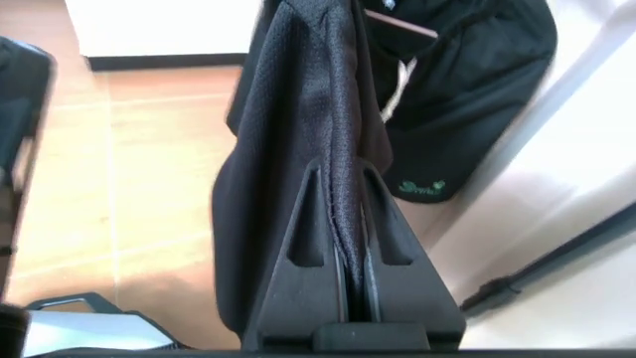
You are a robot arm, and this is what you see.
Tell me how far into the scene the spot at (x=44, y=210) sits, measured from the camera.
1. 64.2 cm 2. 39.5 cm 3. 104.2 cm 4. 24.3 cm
3.
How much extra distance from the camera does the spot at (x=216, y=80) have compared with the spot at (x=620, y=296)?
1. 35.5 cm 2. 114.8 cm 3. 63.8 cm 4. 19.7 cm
2.
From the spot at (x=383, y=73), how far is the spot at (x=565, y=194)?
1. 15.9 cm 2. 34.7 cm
2.
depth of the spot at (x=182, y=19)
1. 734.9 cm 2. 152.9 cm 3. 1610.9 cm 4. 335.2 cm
2.
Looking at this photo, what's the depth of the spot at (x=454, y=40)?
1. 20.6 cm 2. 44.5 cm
2.
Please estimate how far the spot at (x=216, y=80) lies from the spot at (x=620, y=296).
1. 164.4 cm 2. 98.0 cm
1.
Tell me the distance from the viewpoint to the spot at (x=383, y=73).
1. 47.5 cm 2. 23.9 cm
1.
